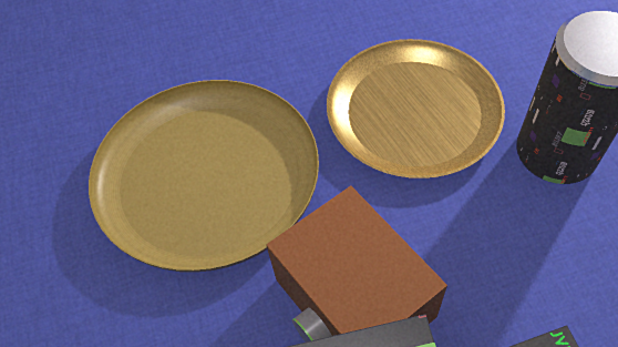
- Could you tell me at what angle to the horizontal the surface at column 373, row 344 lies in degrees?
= 0
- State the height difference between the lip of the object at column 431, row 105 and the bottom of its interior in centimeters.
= 1
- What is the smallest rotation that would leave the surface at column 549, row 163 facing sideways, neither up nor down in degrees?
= 0
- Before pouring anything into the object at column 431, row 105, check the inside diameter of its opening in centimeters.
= 14
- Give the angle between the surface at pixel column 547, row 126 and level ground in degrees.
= 90
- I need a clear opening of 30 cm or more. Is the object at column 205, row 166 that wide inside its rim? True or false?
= false
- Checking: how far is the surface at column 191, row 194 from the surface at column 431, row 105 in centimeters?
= 21
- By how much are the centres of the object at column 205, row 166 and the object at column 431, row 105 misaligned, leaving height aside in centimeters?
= 18
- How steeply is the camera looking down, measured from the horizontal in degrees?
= 56
